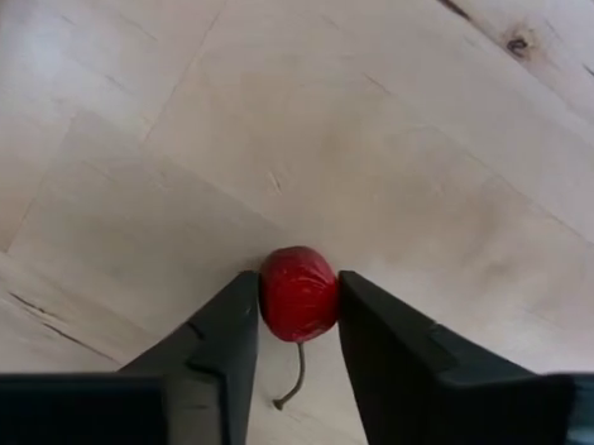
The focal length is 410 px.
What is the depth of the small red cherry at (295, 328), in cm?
10.6
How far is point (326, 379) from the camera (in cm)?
12.7
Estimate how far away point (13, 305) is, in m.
0.116
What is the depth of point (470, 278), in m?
0.119
